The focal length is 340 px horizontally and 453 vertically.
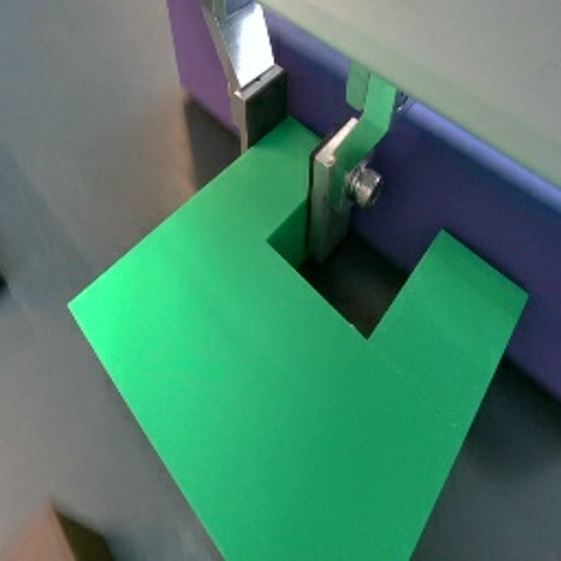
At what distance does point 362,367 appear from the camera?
0.327ft

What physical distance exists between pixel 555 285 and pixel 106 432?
0.145m

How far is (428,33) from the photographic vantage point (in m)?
0.062

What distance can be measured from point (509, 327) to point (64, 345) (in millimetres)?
155

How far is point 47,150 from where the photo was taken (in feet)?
0.580

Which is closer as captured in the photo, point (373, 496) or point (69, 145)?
point (373, 496)

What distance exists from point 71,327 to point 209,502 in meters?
0.082

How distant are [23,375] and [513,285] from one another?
170 mm

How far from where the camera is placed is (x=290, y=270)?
0.382 ft

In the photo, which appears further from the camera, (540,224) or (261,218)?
(261,218)

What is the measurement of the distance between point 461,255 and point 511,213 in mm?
20

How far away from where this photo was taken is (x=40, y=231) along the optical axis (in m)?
0.152

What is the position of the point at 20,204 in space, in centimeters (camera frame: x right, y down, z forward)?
(-11.9, -2.6, 15.9)

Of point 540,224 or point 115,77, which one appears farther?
point 115,77

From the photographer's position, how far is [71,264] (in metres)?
0.144

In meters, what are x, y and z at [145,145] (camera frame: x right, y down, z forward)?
(-0.068, -0.053, 0.180)

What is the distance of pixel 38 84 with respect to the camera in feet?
0.671

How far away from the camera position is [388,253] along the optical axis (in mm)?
145

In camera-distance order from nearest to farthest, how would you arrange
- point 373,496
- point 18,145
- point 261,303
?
point 373,496, point 261,303, point 18,145

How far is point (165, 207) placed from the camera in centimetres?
16.0

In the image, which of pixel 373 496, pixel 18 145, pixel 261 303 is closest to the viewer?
pixel 373 496

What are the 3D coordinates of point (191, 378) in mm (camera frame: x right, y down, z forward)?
(-24, 21, 98)

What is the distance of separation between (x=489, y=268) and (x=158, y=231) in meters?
0.116
